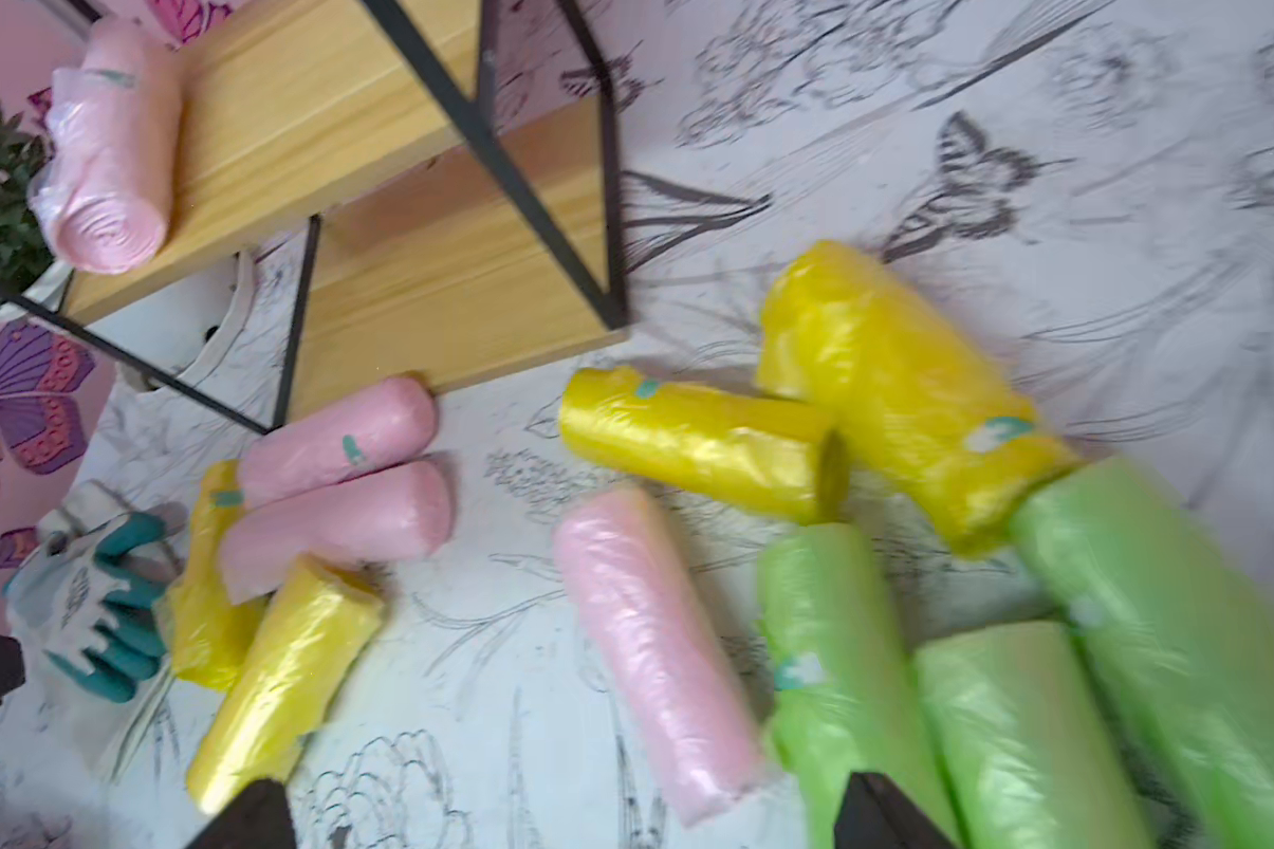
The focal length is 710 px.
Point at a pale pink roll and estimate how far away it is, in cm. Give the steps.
Pixel: (625, 572)
Edges: (612, 675), (712, 628)
Size in pixels = √((712 − 612)² + (675 − 628)²) = 110 px
Actual size ≈ 4.7 cm
Depth = focal length × actual size / size in pixels = 710 × 4.7 / 110 = 30.3 cm
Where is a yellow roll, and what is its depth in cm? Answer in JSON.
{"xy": [738, 448], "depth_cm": 31.7}
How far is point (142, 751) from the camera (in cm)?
49.2
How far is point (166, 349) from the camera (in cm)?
62.5
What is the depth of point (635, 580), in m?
0.320
